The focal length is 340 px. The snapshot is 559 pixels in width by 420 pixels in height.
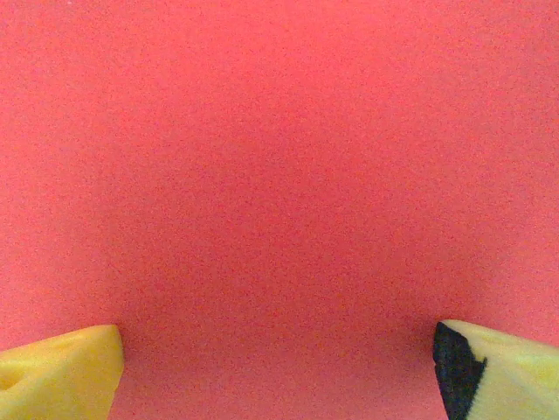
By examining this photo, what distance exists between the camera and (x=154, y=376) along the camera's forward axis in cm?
9.5

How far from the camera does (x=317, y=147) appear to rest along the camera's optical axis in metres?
0.08

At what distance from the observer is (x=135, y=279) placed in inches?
3.47

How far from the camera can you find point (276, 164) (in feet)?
0.27

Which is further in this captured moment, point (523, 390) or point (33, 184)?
point (33, 184)

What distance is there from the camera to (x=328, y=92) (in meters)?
0.08

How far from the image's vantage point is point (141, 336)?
3.62 inches

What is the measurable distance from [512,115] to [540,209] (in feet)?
0.08

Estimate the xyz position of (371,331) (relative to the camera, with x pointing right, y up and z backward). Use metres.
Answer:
(0.026, -0.032, -0.091)

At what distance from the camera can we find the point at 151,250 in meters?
0.09

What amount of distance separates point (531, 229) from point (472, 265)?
0.02 metres

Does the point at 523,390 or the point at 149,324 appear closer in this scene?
the point at 523,390

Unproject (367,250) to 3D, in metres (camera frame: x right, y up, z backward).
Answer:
(0.023, -0.010, -0.086)

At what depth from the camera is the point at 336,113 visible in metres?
0.08

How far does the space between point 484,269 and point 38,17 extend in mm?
120

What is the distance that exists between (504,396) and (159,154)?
8.7 cm

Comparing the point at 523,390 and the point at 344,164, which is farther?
the point at 344,164

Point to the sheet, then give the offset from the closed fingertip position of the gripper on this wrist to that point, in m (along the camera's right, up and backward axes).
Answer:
(279,175), offset (0.000, 0.043, 0.012)
